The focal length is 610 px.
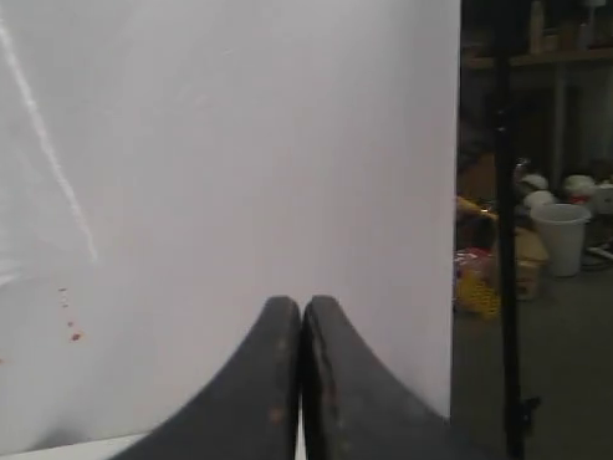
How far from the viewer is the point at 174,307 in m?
0.725

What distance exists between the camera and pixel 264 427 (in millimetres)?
72

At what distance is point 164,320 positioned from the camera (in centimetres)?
72.8

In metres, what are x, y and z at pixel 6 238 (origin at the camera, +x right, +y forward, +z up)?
(-0.313, 0.638, -0.008)

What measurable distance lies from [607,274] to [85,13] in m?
3.279

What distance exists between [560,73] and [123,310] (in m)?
3.764

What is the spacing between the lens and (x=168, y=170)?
664 millimetres

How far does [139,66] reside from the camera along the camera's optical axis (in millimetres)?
620

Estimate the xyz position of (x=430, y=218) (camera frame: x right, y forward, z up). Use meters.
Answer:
(0.148, 0.734, 0.014)

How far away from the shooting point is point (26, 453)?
75.2cm

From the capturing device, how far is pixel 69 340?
0.715 metres

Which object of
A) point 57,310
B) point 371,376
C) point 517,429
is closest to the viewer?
point 371,376

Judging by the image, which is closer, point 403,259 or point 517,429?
point 403,259

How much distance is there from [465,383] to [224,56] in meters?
2.013

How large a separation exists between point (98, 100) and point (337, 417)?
2.000ft

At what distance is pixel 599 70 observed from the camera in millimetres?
3801

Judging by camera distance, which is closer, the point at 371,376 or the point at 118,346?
the point at 371,376

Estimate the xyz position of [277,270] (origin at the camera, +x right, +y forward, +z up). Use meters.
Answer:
(-0.034, 0.732, -0.048)

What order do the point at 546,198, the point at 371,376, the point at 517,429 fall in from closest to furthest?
the point at 371,376 < the point at 517,429 < the point at 546,198

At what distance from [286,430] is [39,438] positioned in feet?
2.570

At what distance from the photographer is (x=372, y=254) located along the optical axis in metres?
0.742

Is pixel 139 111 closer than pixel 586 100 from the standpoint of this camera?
Yes

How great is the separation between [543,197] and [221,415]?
13.142 ft
